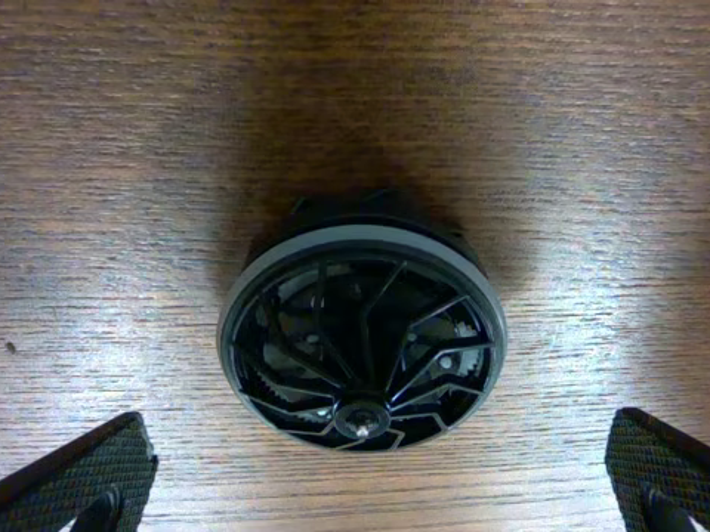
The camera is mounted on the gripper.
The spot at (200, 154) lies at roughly 9.3 cm from the camera.
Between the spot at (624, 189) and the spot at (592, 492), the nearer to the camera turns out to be the spot at (624, 189).
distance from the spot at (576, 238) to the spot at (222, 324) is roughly 7.4 cm
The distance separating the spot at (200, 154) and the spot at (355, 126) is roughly 3.0 cm.
